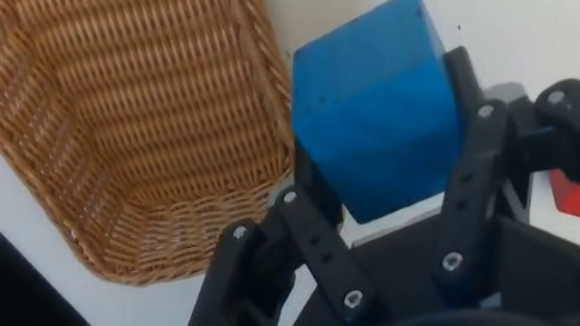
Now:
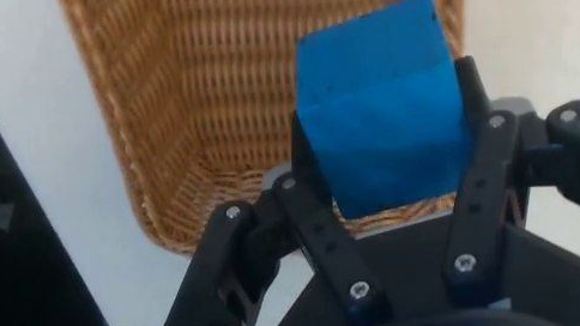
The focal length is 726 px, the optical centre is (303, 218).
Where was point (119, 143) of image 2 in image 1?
[47, 207]
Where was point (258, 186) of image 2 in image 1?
[186, 215]
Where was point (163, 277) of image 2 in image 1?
[138, 295]
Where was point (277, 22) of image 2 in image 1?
[157, 85]
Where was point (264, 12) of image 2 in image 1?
[143, 80]
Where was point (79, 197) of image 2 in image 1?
[49, 241]
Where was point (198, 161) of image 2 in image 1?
[129, 202]
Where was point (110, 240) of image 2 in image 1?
[85, 272]
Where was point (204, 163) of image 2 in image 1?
[135, 203]
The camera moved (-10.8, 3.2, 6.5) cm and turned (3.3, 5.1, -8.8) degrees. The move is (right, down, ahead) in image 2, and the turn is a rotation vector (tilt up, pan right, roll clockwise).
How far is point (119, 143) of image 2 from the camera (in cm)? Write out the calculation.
In image 1: (47, 207)
Lens distortion: small
Without the rotation = (47, 207) rotated by (-3.3, -5.1, 8.8) degrees = (-26, 204)
Shift in x = -26 - 119 = -145 px
Pixels from centre = -26 - 303 = -329 px
Depth = (focal length * move right - pixels from centre * move ahead) / shift = (726 * (-10.8) - (-329) * 6.5) / (-145) = (-7840.8 - (-2138.5)) / (-145) = -5702.3 / (-145) = 39.3 cm
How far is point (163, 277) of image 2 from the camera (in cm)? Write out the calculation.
In image 1: (138, 295)
Lens distortion: small
Without the rotation = (138, 295) rotated by (-3.3, -5.1, 8.8) degrees = (54, 308)
Shift in x = 54 - 163 = -109 px
Pixels from centre = 54 - 303 = -249 px
Depth = (focal length * move right - pixels from centre * move ahead) / shift = (726 * (-10.8) - (-249) * 6.5) / (-109) = (-7840.8 - (-1618.5)) / (-109) = -6222.3 / (-109) = 57.1 cm
